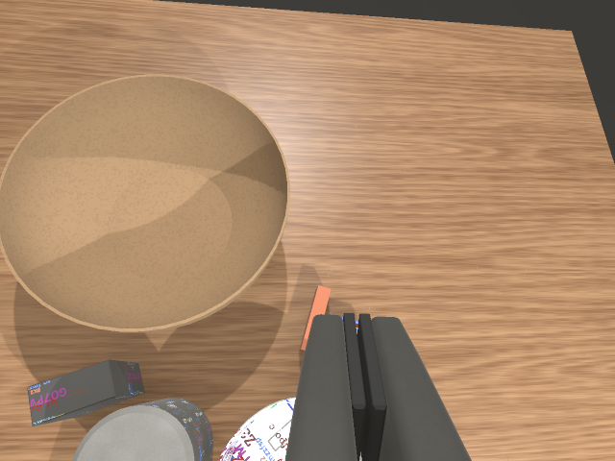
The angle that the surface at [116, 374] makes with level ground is 90°.
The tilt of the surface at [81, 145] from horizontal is 60°.
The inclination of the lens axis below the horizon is 69°.
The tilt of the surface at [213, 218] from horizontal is 0°.
